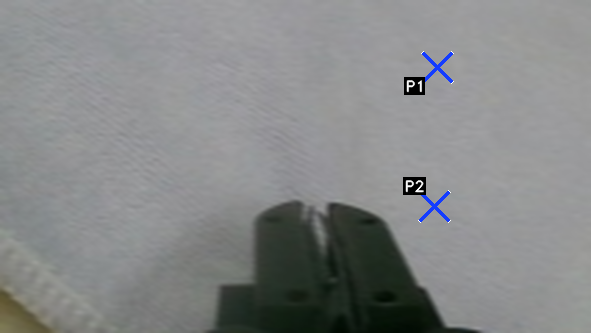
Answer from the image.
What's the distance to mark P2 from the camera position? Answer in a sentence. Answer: The picture puts mark P2 at a depth of 15.7 cm.
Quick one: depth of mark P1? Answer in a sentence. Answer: The distance between the lens and mark P1 is 18.3 cm.
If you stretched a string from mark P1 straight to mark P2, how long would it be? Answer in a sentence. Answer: Going straight from mark P1 to mark P2 covers 4.7 cm.
